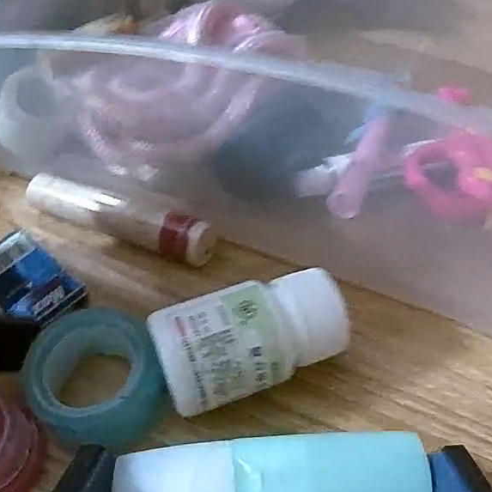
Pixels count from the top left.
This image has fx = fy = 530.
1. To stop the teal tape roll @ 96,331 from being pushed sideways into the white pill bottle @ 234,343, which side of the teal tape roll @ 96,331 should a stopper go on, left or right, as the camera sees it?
right
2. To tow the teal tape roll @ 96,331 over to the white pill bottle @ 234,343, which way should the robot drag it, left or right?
right
